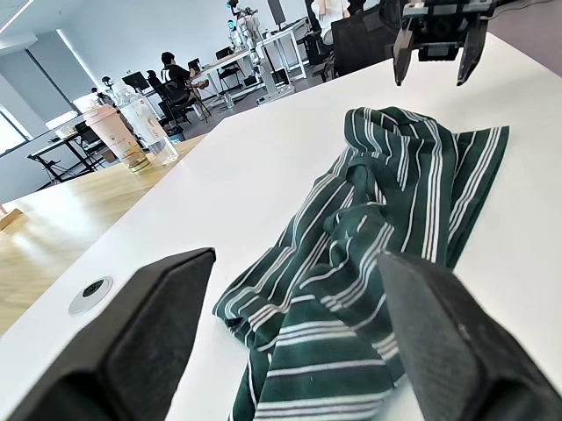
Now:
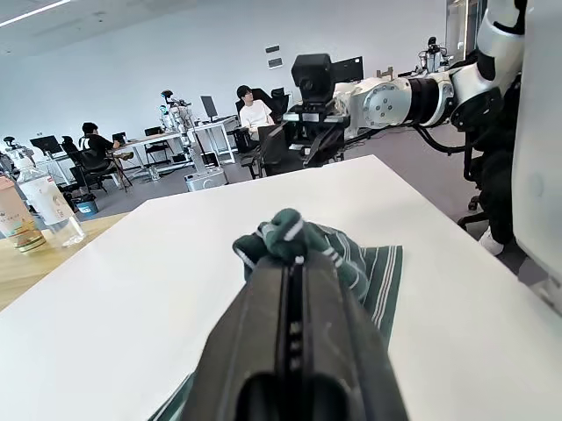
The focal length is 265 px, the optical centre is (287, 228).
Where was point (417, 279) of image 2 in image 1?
[525, 163]
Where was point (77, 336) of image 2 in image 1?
[182, 226]
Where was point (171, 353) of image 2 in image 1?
[254, 236]
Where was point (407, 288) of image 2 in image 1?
[509, 173]
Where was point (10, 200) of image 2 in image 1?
[116, 125]
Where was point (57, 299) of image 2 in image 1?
[165, 201]
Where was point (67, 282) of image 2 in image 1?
[170, 189]
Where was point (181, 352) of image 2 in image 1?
[262, 235]
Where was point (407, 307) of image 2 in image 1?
[505, 192]
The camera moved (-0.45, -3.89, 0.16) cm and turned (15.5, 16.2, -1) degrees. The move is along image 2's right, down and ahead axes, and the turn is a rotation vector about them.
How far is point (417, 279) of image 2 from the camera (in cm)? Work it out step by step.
In image 1: (525, 163)
Lens distortion: small
Without the rotation = (525, 163) rotated by (-15.5, -16.2, 1) degrees = (411, 244)
Disparity in y = 244 - 279 = -35 px
Pixels from centre = 244 - 228 = 16 px
Depth = (focal length · move down - pixels from centre · move ahead) / disparity = (265 · (-3.89) - 16 · 0.16) / (-35) = (-1030.85 - 2.56) / (-35) = -1033.41 / (-35) = 29.5 cm
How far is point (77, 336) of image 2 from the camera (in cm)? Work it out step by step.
In image 1: (182, 226)
Lens distortion: small
Without the rotation = (182, 226) rotated by (-15.5, -16.2, 1) degrees = (74, 303)
Disparity in y = 303 - 336 = -33 px
Pixels from centre = 303 - 228 = 75 px
Depth = (focal length · move down - pixels from centre · move ahead) / disparity = (265 · (-3.89) - 75 · 0.16) / (-33) = (-1030.85 - 12) / (-33) = -1042.85 / (-33) = 31.6 cm
